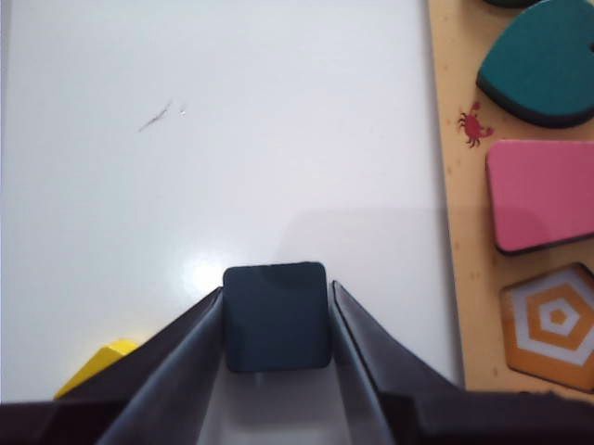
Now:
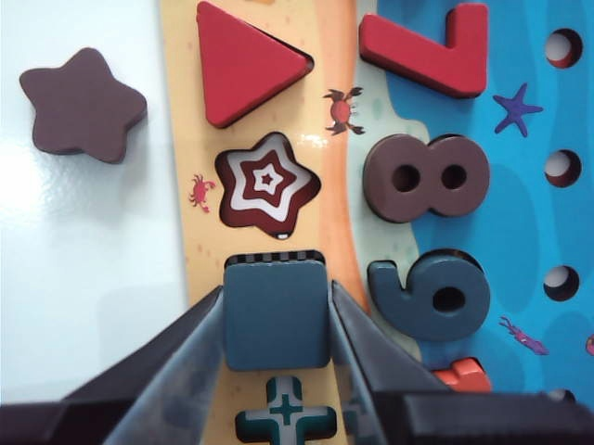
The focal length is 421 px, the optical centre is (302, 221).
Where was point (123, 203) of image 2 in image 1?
out of view
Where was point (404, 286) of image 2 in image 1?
out of view
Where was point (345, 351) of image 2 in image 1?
on the gripper
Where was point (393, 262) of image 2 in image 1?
out of view
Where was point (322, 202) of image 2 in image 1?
out of view
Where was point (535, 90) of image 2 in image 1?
out of view
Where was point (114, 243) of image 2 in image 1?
out of view
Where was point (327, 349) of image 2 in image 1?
on the gripper
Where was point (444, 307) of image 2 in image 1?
out of view
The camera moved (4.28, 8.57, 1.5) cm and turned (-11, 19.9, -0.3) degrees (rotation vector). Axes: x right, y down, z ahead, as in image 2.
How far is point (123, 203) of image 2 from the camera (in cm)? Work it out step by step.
Same point in image 1: out of view, so can't triangulate
Estimated depth: about 13.1 cm
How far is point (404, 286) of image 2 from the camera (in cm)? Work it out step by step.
Same point in image 1: out of view, so can't triangulate
Estimated depth: about 13.5 cm
